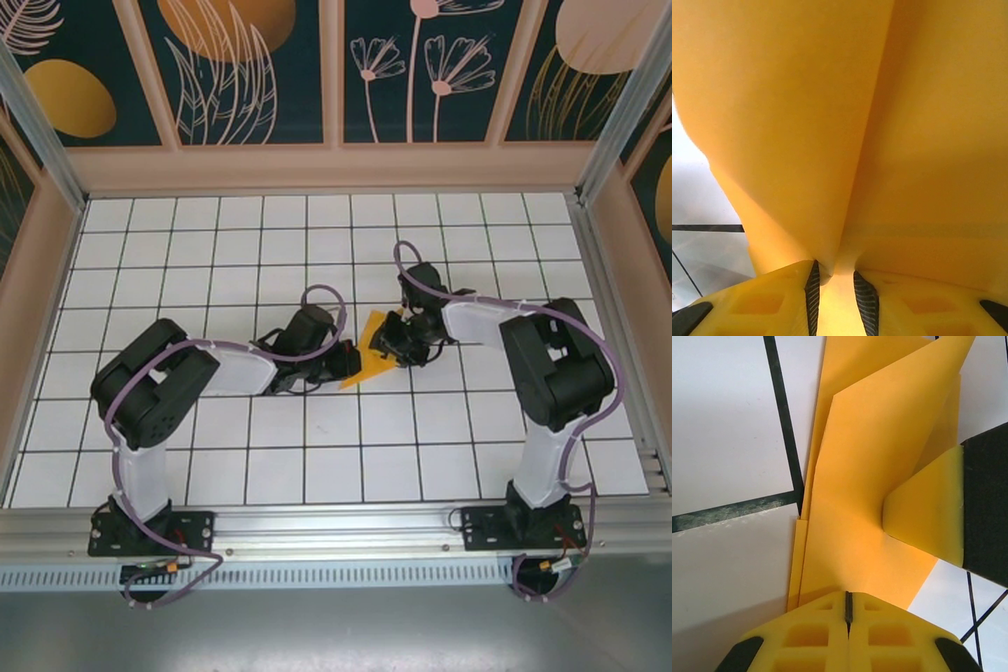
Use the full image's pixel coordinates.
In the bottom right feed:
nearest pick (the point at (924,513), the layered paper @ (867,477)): The point at (924,513).
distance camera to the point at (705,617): 7.3 cm.
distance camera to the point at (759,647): 6.0 cm.
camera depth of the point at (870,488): 10.7 cm.
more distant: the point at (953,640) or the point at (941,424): The point at (941,424).
